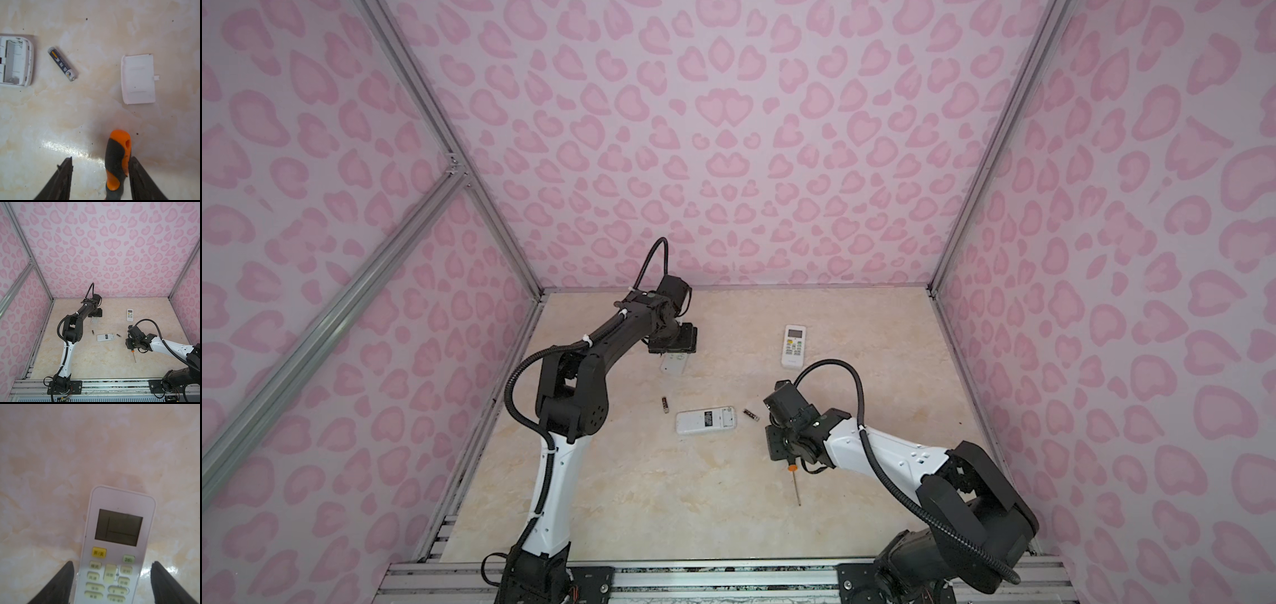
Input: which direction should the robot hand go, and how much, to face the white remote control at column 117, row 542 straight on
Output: Right: 0.006m / up: 0.018m
